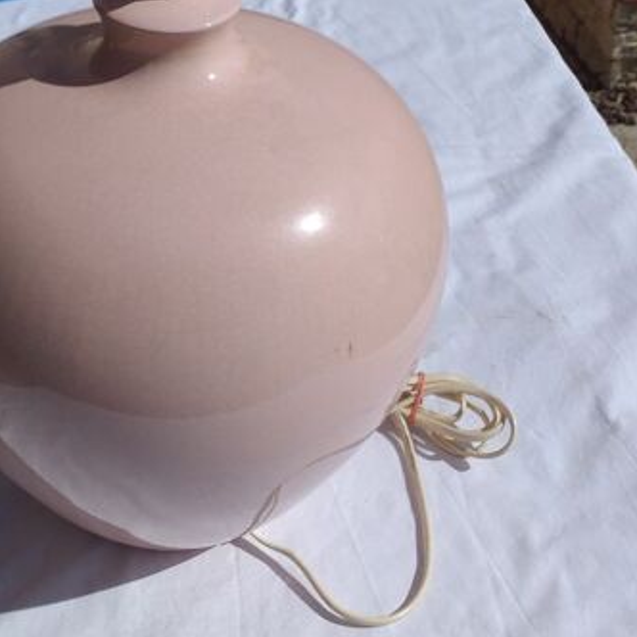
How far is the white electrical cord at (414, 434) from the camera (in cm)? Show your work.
Endpoints: (306, 594), (508, 406)
Real size ≈ 14.8 cm
Size in the image = √((508 − 306)² + (594 − 406)²) = 276 px
Focal length ≈ 920 px
Distance = focal length × real size ÷ size in the image = 920 × 14.8 ÷ 276 = 49.3 cm
